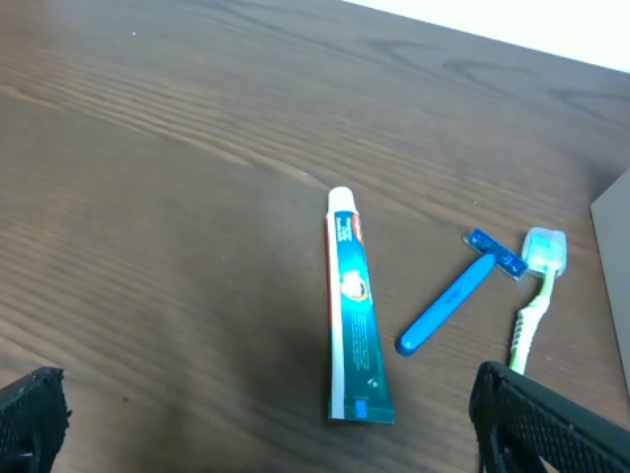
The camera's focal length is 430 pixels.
From the camera's view, does the blue razor at pixel (x=498, y=256) add to the count of things on the gripper's right side?

yes

To approach the blue razor at pixel (x=498, y=256) from its side facing toward the gripper, should you come in from the right or left, in the camera's view?

left

Someone sees this photo reflected in a mirror. Which half, right or left, should they look at to find the toothbrush at pixel (x=544, y=247)?

left

